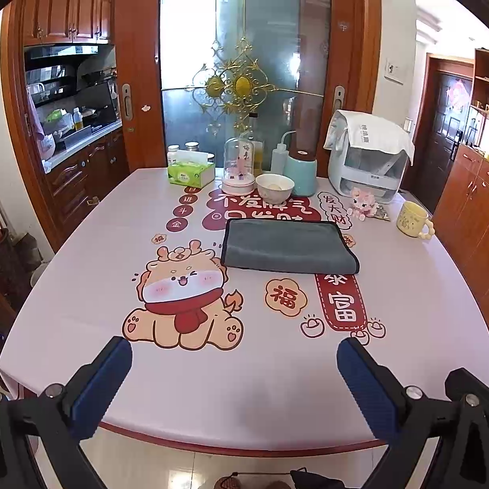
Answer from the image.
1. Which way do you tap the yellow mug, left or right in this view, to close the gap between it and the teal canister?
(A) left
(B) right
(A)
2. From the camera's view, would pushing the teal canister on its left side make it slide toward the yellow mug?
(A) yes
(B) no
(A)
3. Trimming one side off the image so that the pink toy stays in, which side goes, the right or left?
(A) left
(B) right
(A)
